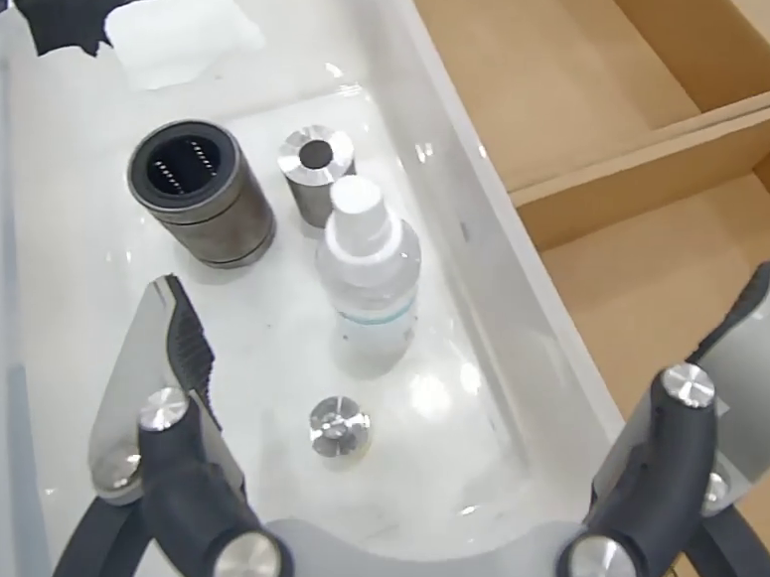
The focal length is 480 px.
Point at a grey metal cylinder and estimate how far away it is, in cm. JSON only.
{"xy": [316, 173], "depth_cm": 24.0}
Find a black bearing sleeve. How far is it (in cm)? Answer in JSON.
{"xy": [201, 192], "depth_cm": 21.4}
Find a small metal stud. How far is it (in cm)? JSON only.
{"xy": [338, 429], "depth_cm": 19.6}
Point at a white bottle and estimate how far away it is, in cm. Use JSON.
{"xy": [368, 270], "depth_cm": 17.3}
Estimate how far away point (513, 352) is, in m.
0.221
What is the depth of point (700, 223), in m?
0.298
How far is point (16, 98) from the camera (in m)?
0.215
